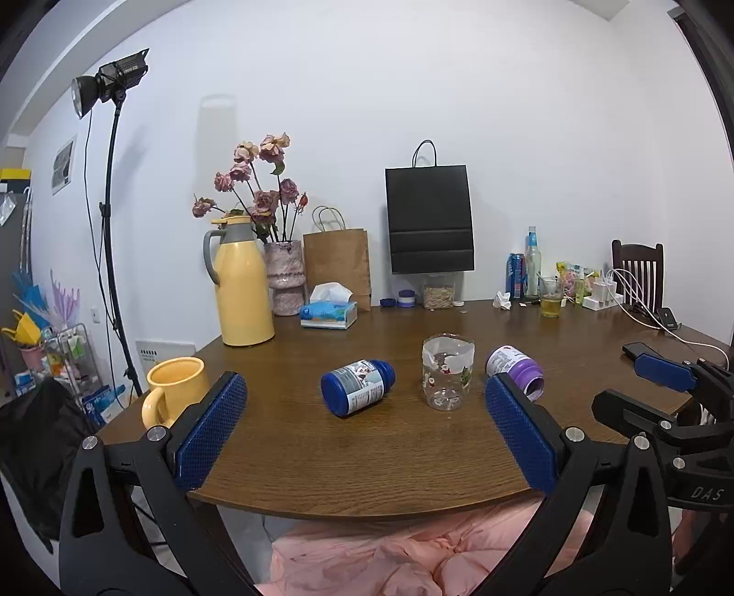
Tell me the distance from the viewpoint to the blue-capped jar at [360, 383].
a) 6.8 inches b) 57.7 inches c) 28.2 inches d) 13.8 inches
d) 13.8 inches

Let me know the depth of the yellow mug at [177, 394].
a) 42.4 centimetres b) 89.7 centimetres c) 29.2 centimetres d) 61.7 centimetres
c) 29.2 centimetres

